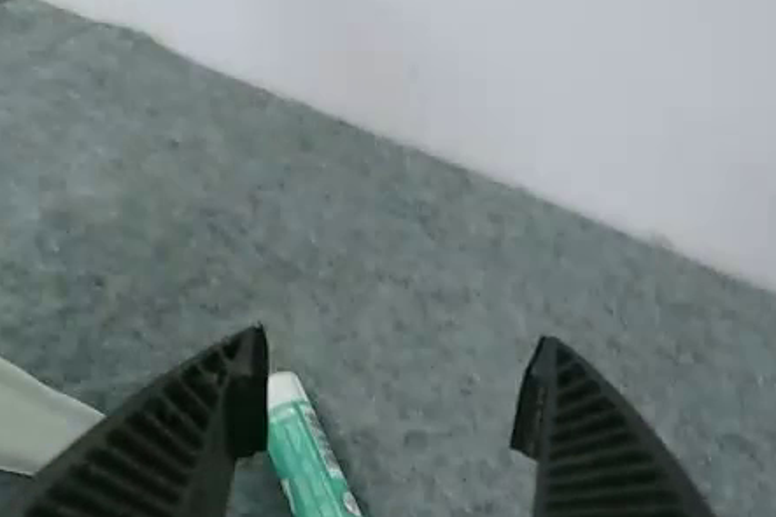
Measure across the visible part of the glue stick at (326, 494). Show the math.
Real size ≈ 1.9 cm
Edge pixels: (291, 510), (347, 486)
Size in the image = √((347 − 291)² + (510 − 486)²) = 61 px
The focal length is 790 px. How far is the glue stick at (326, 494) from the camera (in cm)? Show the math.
Distance = focal length × real size / size in the image = 790 × 1.9 / 61 = 24.6 cm
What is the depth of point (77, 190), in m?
0.350
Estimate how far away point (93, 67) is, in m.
0.414
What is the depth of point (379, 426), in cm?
28.1
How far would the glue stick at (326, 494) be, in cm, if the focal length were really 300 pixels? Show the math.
Distance = focal length × real size / size in the image = 300 × 1.9 / 61 = 9.3 cm
